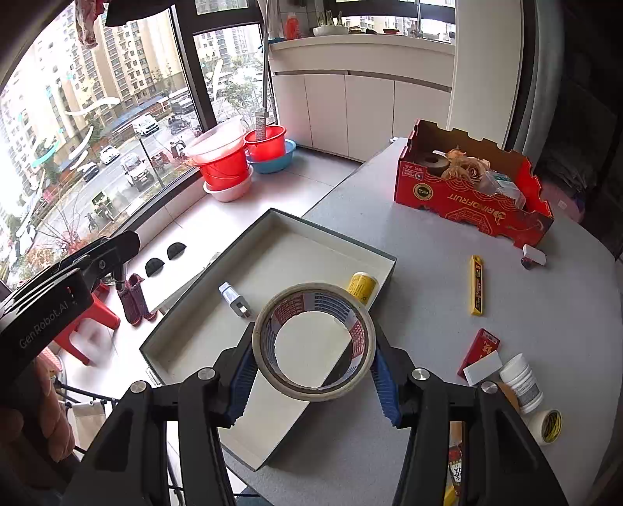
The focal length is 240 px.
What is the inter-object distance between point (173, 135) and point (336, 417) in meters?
1.61

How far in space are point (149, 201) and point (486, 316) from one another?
64.52 inches

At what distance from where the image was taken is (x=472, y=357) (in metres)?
0.22

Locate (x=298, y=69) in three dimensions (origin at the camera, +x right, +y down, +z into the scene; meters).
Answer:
(-0.095, -1.179, 1.077)

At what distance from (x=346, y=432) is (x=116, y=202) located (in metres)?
1.59

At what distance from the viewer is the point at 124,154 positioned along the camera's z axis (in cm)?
95.5

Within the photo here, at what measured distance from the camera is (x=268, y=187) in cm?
139.9

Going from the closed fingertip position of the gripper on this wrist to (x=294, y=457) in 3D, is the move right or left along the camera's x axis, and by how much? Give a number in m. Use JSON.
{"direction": "left", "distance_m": 0.022}

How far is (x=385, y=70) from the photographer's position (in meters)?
0.83

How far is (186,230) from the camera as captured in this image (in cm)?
125.6

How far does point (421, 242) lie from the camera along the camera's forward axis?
340 millimetres

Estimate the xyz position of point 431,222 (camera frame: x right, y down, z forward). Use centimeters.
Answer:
(19.5, -7.3, 36.3)

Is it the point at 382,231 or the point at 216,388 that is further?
the point at 382,231

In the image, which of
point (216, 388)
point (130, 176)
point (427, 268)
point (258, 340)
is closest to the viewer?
point (216, 388)

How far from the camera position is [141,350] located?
9.21 inches

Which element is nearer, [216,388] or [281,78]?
[216,388]

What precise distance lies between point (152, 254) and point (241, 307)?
49.75 inches

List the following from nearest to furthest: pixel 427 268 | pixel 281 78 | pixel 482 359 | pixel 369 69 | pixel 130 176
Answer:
1. pixel 482 359
2. pixel 427 268
3. pixel 369 69
4. pixel 130 176
5. pixel 281 78

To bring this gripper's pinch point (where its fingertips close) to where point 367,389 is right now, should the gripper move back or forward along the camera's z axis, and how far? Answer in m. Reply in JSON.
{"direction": "forward", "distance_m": 0.100}

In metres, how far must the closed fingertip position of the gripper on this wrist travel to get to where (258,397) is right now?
0.16

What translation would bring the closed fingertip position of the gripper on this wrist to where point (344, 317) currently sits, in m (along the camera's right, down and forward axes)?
(0.014, -0.011, -0.014)

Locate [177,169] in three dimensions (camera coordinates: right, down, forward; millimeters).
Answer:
(-886, -630, 1282)

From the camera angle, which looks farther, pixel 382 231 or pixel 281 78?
pixel 281 78

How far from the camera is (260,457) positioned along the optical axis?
0.616 ft

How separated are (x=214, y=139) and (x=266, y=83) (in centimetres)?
55.3

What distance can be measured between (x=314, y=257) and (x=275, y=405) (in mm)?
202

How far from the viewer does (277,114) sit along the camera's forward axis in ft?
4.84
